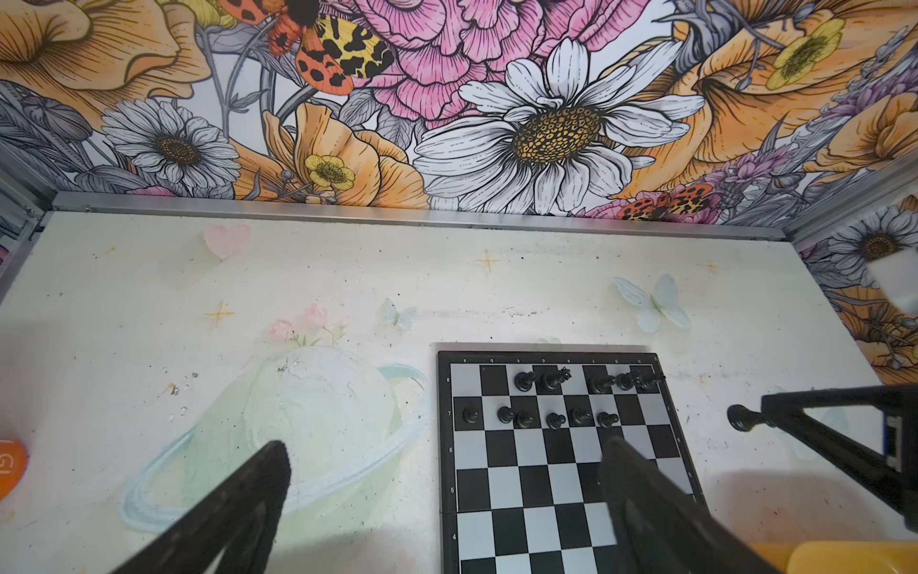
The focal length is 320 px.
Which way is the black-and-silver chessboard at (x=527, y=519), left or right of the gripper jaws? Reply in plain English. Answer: Right, no doubt.
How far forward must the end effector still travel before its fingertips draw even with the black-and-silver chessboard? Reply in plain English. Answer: Something like 11.4 centimetres.
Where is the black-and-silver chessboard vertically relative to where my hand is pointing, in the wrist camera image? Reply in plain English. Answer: Estimate: 24.1 centimetres down.
